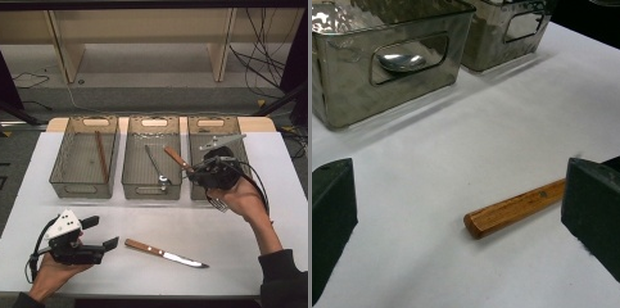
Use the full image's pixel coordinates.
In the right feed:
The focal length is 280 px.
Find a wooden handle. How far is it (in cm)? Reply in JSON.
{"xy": [515, 208], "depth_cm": 17.8}
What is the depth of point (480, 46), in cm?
30.2
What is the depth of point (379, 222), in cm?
16.8
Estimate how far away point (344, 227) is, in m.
0.09
